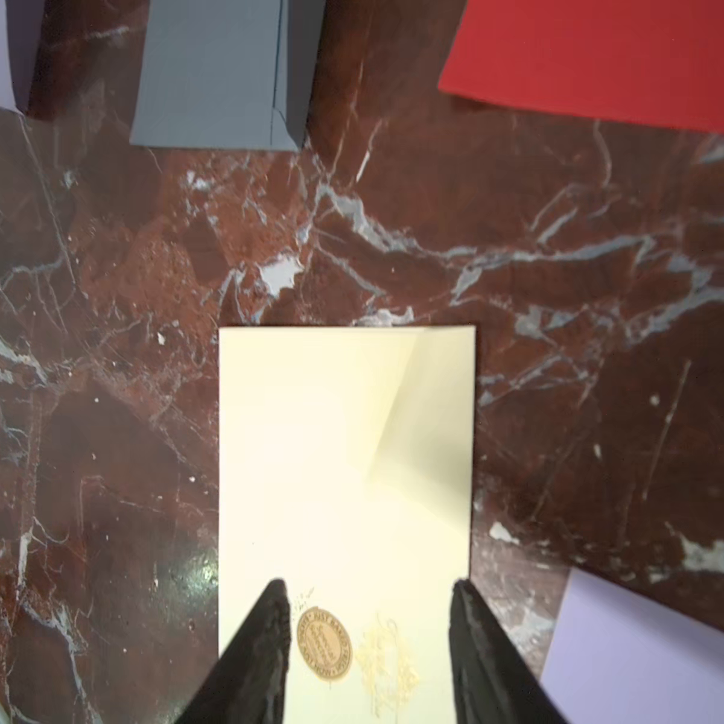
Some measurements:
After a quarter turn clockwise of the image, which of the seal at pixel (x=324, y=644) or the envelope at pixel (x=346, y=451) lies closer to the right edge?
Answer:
the envelope
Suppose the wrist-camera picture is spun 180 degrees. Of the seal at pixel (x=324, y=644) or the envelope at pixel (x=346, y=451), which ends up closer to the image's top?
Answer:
the seal
